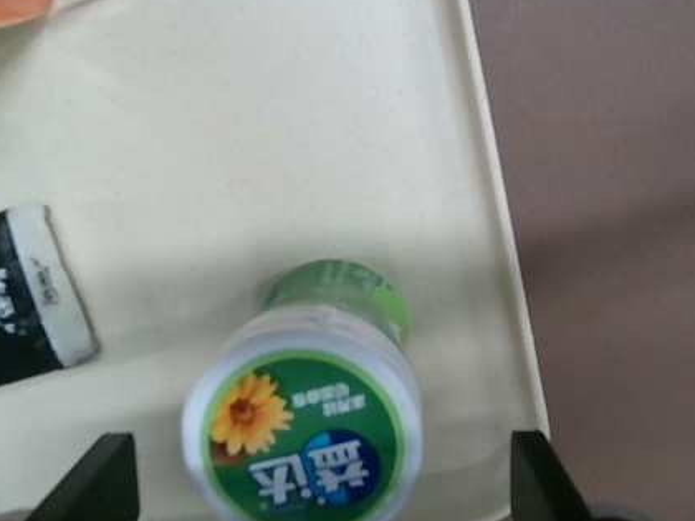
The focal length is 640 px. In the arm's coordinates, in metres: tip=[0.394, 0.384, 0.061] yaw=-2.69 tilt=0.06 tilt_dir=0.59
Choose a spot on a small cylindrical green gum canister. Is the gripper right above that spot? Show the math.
Small cylindrical green gum canister: pixel (301, 424)
Where the gripper would land: (329, 438)
Offset right in the picture ~ -0.004 m
Offset up in the picture ~ 0.011 m
Picture right, in the arm's axes = (cos(yaw), sin(yaw)) = (cos(-2.69), sin(-2.69)) = (-0.900, -0.436)
Picture up, in the arm's axes = (-sin(yaw), cos(yaw)) = (0.436, -0.900)
Move = offset right * picture right + offset up * picture up = -0.004 * (-0.900, -0.436) + 0.011 * (0.436, -0.900) = (0.008, -0.008) m
Goal = tip + move = (0.394, 0.384) + (0.008, -0.008) = (0.402, 0.376) m
Length of the move = sqrt(0.008**2 + (-0.008)**2) = 0.011 m
Lined up (within 0.02 m)? 0.011 < 0.02, so yes
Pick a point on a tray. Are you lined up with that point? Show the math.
Tray: pixel (268, 106)
Where the gripper would land: (329, 438)
Offset right in the picture ~ -0.026 m
Offset up in the picture ~ 0.082 m
Picture right, in the arm's axes = (cos(yaw), sin(yaw)) = (cos(-2.69), sin(-2.69)) = (-0.900, -0.436)
Picture up, in the arm's axes = (-sin(yaw), cos(yaw)) = (0.436, -0.900)
Move = offset right * picture right + offset up * picture up = -0.026 * (-0.900, -0.436) + 0.082 * (0.436, -0.900) = (0.059, -0.062) m
Goal = tip + move = (0.394, 0.384) + (0.059, -0.062) = (0.453, 0.322) m
Length of the move = sqrt(0.059**2 + (-0.062)**2) = 0.086 m
Lined up (within 0.02 m)? 0.086 >= 0.02, so no
